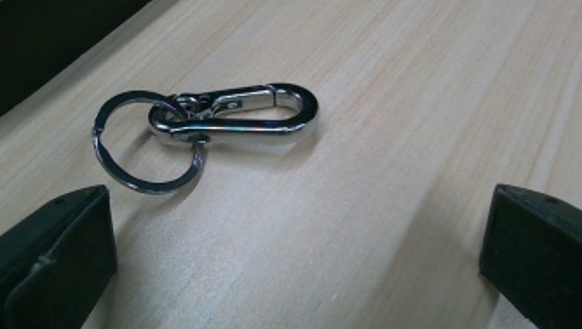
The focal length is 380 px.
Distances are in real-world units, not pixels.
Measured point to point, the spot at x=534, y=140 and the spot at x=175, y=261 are 11 centimeters apart.
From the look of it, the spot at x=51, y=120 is 11 centimeters from the camera.
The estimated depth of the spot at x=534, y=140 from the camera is 12 centimeters.
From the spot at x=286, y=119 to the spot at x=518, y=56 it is 9 centimeters.
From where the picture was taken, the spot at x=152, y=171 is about 11 centimeters away.
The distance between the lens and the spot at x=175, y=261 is 9 centimeters.
